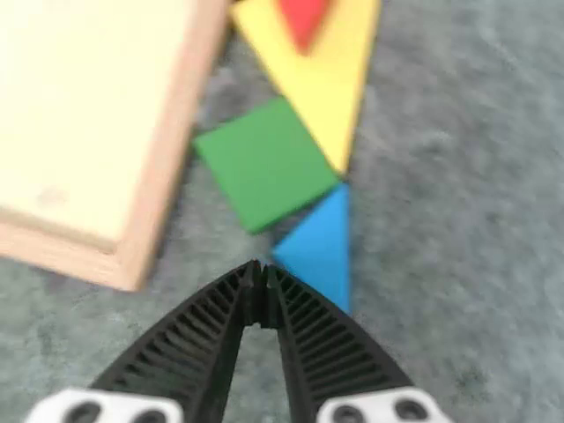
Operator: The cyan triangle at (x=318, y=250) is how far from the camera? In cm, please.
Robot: 13
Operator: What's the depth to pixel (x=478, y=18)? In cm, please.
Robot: 15
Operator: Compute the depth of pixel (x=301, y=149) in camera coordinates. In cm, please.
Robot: 13
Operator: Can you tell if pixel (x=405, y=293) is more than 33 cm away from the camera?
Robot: nope
